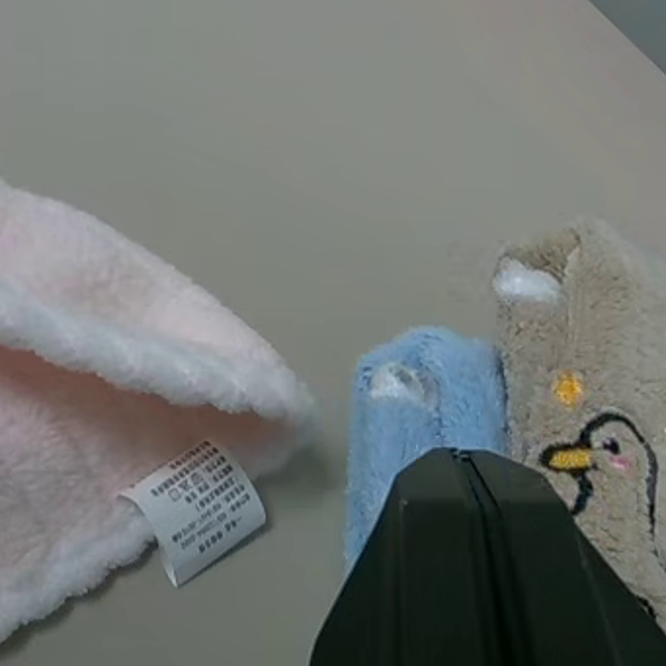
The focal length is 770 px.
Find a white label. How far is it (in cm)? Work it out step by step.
Position in the image: (200, 502)
Endpoints: (166, 465), (225, 553)
Apparent span = √((225 - 166)² + (553 - 465)²) = 106 px
Actual span ≈ 2.2 cm
Distance from the camera = focal length · actual span / apparent span = 770 · 2.2 / 106 = 16.0 cm
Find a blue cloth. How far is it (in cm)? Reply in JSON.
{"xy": [430, 391], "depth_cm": 14.7}
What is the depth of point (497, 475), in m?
0.08
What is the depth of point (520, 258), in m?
0.15
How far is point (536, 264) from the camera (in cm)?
14.9
